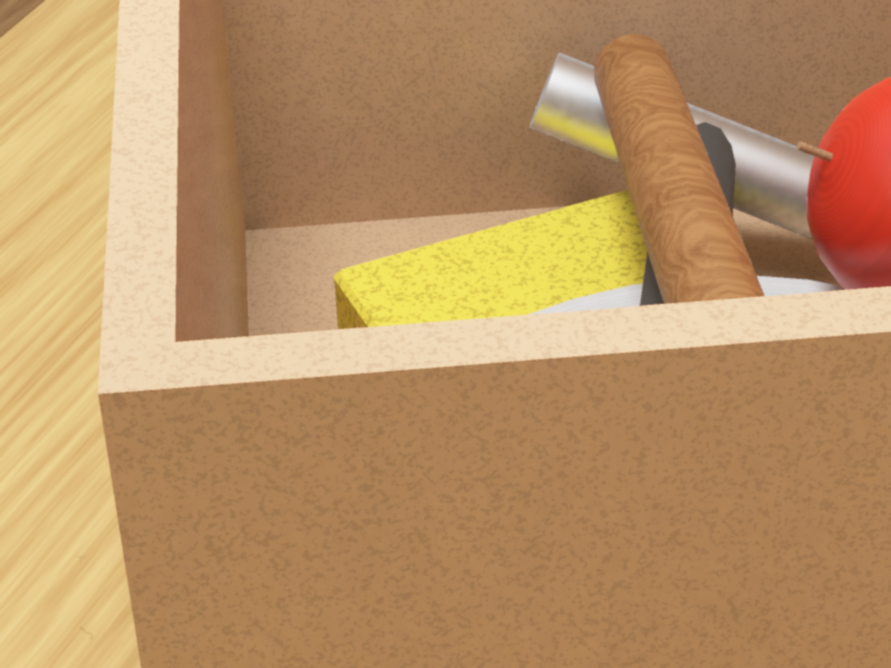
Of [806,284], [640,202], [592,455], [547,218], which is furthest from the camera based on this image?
[547,218]

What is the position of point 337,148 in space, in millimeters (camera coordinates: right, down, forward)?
(-37, -64, 786)

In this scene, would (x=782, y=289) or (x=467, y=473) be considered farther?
(x=782, y=289)

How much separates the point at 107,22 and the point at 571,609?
0.568 m

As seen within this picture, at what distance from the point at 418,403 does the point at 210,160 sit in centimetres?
20.4

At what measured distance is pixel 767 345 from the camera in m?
0.385

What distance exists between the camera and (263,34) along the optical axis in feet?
2.482

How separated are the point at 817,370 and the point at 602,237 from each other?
35.2 centimetres

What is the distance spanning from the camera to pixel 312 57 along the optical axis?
2.505 ft

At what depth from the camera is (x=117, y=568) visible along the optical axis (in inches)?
26.32

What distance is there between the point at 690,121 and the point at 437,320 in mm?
102

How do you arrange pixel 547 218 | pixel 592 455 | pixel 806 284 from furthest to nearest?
pixel 547 218
pixel 806 284
pixel 592 455

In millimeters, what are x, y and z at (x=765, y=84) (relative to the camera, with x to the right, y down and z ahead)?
(110, -86, 785)

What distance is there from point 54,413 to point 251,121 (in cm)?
12.4

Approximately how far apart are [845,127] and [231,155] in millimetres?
202

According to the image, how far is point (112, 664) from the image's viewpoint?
2.089ft

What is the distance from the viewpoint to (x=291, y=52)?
761mm

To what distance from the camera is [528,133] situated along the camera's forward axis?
2.587 feet

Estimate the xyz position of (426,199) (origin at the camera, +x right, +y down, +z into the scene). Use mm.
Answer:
(-7, -47, 801)

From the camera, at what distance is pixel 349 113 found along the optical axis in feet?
2.551

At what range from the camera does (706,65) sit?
779 millimetres

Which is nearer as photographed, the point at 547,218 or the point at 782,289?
the point at 782,289

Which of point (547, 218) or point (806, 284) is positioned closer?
point (806, 284)
